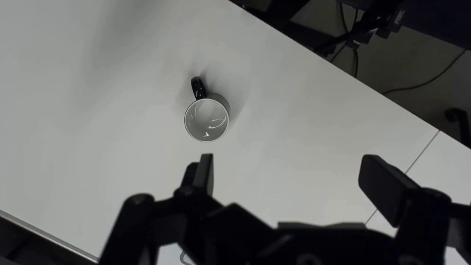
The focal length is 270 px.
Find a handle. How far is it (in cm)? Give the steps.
Location: (198, 87)
Edge pixels: (195, 76), (201, 98)
Span in the image = sqrt((201 - 195)**2 + (98 - 76)**2) = 23 px
Physical span ~ 4.2 cm
Depth = focal length * physical span / span in the image = 270 * 4.2 / 23 = 49.3 cm
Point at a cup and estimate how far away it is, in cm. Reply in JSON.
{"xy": [206, 114], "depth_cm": 56.3}
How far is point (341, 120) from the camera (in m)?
0.583
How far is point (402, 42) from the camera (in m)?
1.197
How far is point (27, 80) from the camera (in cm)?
57.8
